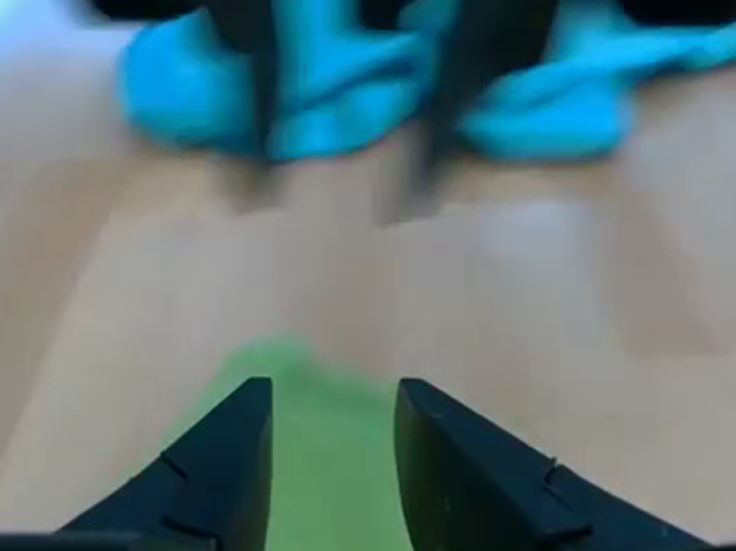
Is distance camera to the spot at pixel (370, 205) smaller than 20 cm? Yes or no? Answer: no
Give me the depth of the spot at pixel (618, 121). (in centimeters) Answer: Maybe 38.9 cm.
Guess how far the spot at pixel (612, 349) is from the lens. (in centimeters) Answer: That's 28.6 cm.
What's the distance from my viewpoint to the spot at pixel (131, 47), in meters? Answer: Estimated at 0.410 m.
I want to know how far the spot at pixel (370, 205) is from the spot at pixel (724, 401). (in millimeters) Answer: About 177 mm, straight-line.
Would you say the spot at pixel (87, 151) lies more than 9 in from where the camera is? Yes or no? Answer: yes
